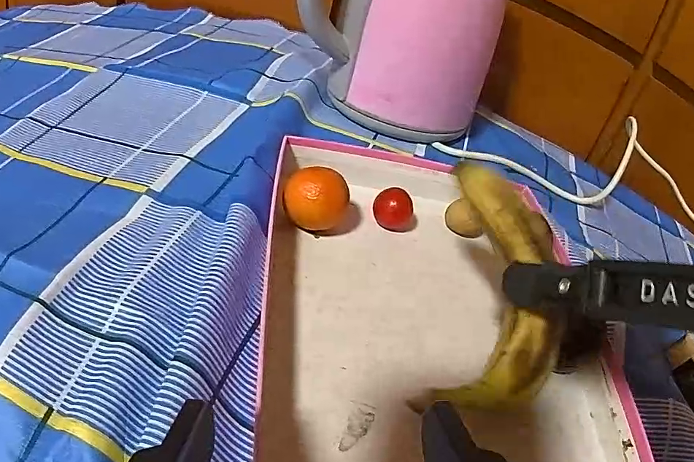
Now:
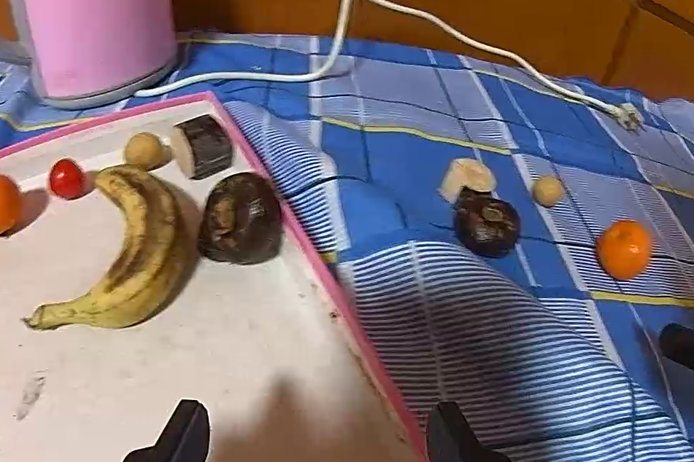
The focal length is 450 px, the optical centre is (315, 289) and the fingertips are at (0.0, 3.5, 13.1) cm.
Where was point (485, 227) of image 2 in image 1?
out of view
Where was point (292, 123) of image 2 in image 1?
[576, 244]
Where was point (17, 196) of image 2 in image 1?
[345, 202]
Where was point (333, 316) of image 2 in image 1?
[626, 444]
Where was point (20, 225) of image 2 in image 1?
[333, 231]
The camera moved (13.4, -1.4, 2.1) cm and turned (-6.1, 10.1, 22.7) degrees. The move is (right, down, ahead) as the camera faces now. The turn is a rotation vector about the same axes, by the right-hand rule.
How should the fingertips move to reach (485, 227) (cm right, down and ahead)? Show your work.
Same point in image 1: out of view, so can't triangulate
Depth by eye ≈ 24.5 cm
Right of the camera ≈ 9.8 cm
Down from the camera ≈ -3.6 cm
Offset = (right, down, depth) - fingertips = (9.8, -3.6, 24.5) - (0.0, 3.5, 13.1) = (9.8, -7.1, 11.4) cm
Between the fingers? no
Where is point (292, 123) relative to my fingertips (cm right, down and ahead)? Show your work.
Same point in image 1: (576, 244)
Lens distortion: too large to triangulate
Depth by eye ≈ 32.5 cm
Right of the camera ≈ -1.8 cm
Down from the camera ≈ -12.6 cm
Offset = (right, down, depth) - fingertips = (-1.8, -12.6, 32.5) - (0.0, 3.5, 13.1) = (-1.8, -16.1, 19.4) cm
Between the fingers? no
